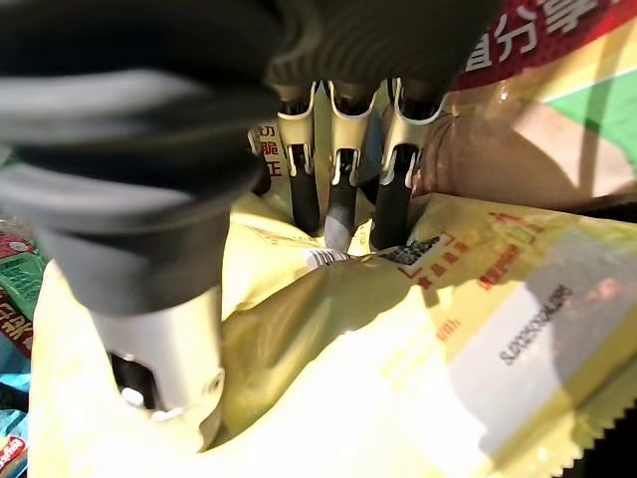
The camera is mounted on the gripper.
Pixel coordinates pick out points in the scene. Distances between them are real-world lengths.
From pixel (199, 419) to pixel (527, 373) it is 90 mm.
Of pixel (494, 264) and pixel (31, 153), the one nearer the lens is pixel (31, 153).
Measured from the camera, the closer of pixel (114, 292) and pixel (527, 373) is pixel (114, 292).
Pixel (199, 419) and pixel (399, 40) differ in depth, and the closer of them is pixel (399, 40).
The estimated depth of pixel (213, 200) from the camera is 57 mm.
The actual distance between pixel (494, 264) and pixel (213, 200) is close to 91 mm.
